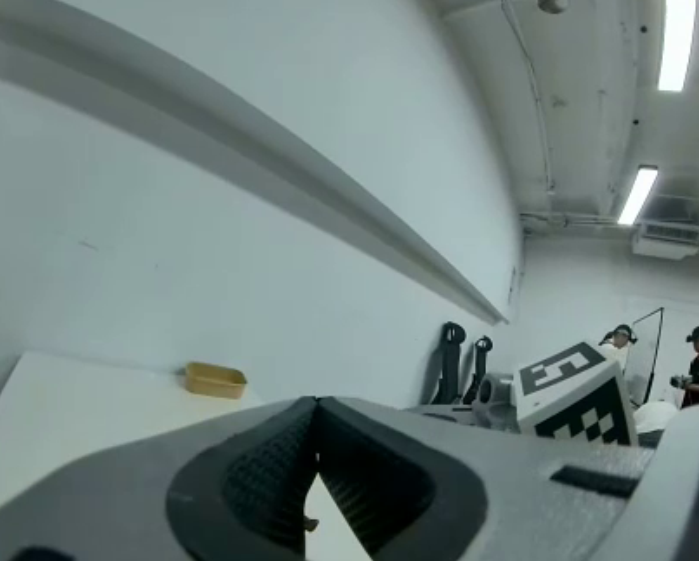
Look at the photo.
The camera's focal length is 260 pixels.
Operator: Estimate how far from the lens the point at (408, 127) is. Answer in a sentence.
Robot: From where the picture was taken, the point at (408, 127) is about 1.177 metres away.
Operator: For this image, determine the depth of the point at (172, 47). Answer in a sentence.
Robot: In this image, the depth of the point at (172, 47) is roughly 0.390 metres.
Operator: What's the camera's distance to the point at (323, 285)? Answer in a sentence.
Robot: The distance between the lens and the point at (323, 285) is 1.074 metres.
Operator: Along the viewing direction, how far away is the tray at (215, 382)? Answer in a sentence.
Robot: The z-distance from the camera to the tray at (215, 382) is 0.625 metres.
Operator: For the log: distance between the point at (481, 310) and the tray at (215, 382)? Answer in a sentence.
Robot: The Euclidean distance from the point at (481, 310) to the tray at (215, 382) measures 3.168 metres.
